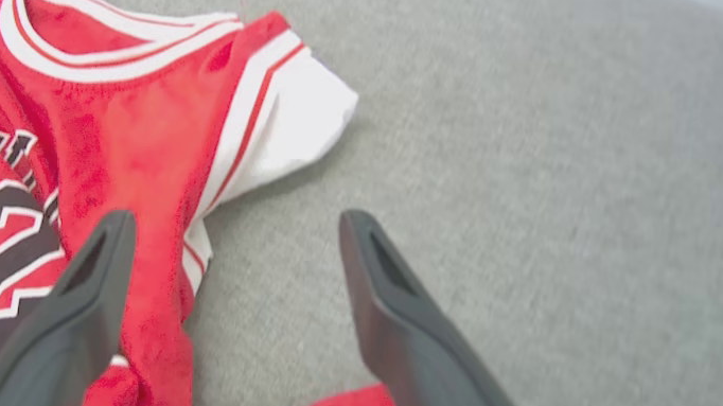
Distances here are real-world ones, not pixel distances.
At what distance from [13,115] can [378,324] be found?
0.24 m

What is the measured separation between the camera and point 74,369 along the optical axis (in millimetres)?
69

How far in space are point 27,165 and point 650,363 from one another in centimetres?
27.7

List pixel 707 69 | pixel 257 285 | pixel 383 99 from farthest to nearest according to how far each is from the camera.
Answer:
pixel 707 69
pixel 383 99
pixel 257 285

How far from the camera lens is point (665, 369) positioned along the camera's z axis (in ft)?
0.75

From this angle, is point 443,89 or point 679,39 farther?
point 679,39

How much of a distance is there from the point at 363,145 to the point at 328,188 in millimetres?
32

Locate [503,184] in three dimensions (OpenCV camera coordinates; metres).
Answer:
(0.064, -0.009, 0.264)

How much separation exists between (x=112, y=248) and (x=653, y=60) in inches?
13.32

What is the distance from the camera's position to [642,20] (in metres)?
0.36

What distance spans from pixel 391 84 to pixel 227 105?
0.345 feet

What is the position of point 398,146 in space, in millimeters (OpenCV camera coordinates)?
(17, -28, 267)

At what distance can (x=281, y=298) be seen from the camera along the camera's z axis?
21.7 cm

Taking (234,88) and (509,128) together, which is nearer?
(234,88)

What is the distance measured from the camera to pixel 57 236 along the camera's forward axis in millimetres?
194

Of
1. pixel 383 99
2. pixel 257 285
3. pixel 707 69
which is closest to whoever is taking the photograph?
pixel 257 285

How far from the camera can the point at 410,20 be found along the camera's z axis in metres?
0.33

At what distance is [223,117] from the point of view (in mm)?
215

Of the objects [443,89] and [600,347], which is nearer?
[600,347]

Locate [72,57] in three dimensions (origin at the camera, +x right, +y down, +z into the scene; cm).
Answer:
(-15.6, -8.0, 25.4)

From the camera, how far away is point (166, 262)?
180mm

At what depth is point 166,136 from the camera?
22.2cm

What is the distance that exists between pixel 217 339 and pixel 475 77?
0.20 meters
